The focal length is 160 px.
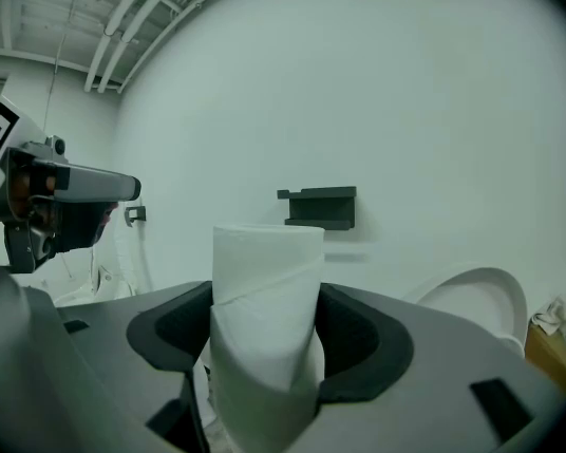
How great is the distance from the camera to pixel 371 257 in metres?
0.391

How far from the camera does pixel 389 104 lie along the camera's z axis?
12.05 inches

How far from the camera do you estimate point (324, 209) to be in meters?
0.396

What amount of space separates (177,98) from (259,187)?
0.741 m

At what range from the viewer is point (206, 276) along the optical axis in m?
0.644

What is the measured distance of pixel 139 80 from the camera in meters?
0.797

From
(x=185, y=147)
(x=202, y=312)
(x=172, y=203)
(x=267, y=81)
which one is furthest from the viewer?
(x=172, y=203)

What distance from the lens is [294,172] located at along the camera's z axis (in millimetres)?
432

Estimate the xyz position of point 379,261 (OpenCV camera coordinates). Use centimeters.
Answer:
(24.7, 9.2, 38.4)

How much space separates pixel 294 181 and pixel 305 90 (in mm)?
281

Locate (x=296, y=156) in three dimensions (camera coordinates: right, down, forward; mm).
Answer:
(40, -194, 421)

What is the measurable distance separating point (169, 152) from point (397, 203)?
3.179 feet

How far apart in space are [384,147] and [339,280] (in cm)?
36.4

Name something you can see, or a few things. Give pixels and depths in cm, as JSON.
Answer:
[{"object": "dark holder", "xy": [320, 207], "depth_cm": 39.8}, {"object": "white toilet paper roll", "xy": [266, 327], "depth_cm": 7.3}]

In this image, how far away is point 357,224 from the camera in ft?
1.282

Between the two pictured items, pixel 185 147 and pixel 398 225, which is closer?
pixel 398 225

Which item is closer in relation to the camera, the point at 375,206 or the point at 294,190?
the point at 375,206

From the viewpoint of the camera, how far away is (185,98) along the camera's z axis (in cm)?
56.2
